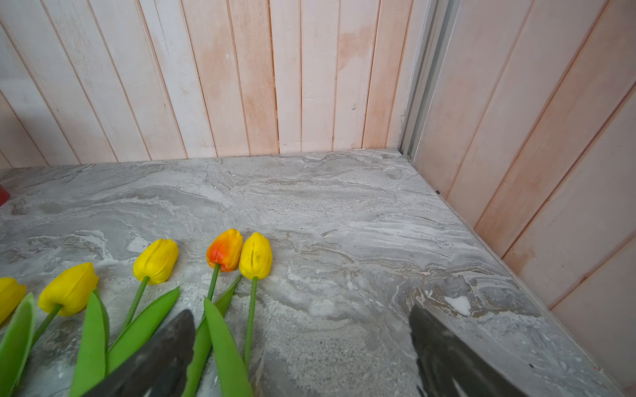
Input: narrower than 0.69 inches, the yellow tulip located at (255,265)?
Output: nope
Input: Depth reading at the yellow tulip located at (255,265), in inches?
Output: about 8.7 inches
